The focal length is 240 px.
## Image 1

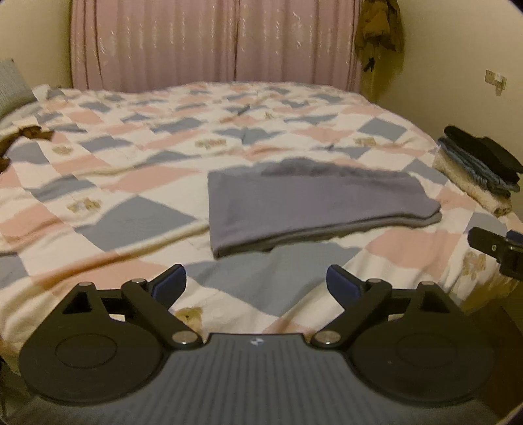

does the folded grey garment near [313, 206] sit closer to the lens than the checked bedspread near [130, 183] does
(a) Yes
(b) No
(a)
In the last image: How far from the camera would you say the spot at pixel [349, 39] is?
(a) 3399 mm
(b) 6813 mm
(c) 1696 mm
(c)
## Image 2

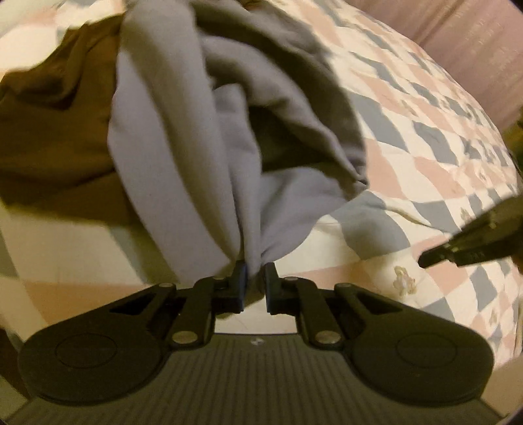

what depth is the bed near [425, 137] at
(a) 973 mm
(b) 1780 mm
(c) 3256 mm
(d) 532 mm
(d)
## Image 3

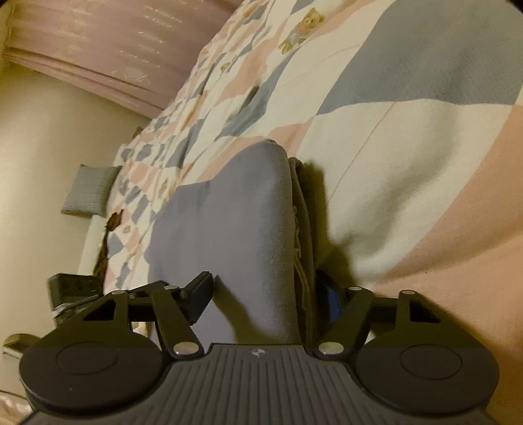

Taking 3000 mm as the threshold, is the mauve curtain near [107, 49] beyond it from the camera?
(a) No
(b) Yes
(a)
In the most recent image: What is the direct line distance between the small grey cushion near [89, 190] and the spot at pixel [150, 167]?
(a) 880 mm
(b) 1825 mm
(a)
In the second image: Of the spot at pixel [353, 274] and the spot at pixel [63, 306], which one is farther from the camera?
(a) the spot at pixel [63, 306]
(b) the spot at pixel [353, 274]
(b)
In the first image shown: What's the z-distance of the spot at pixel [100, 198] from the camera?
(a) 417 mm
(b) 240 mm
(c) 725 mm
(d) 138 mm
(a)
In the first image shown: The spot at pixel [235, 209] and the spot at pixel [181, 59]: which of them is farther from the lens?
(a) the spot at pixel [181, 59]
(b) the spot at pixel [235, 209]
(a)
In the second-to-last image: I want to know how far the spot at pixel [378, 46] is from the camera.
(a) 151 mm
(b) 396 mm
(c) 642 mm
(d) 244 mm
(c)
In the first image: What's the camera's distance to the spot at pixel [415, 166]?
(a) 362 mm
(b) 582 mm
(b)
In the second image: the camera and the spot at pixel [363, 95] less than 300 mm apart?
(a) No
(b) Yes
(a)
